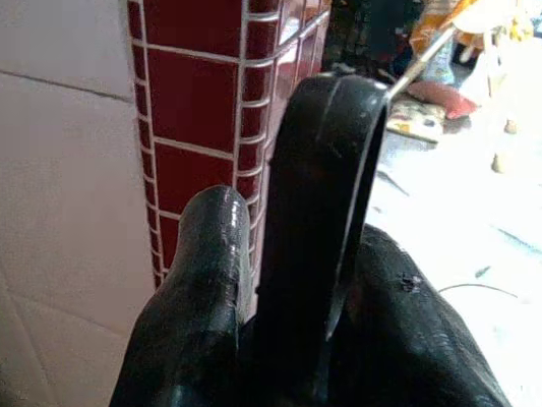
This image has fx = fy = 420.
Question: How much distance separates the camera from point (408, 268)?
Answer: 2.7 inches.

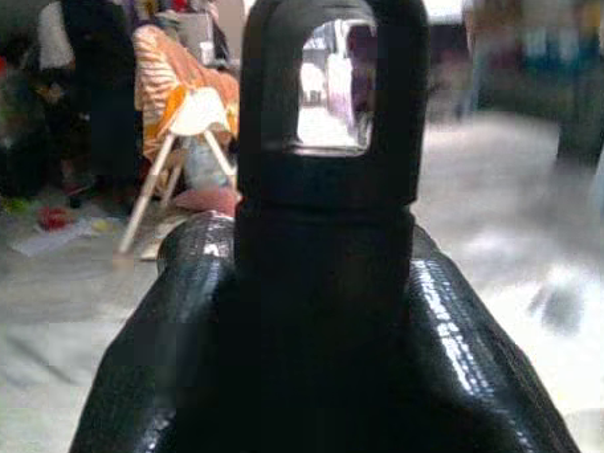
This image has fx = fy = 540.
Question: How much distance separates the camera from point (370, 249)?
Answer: 2.5 inches.

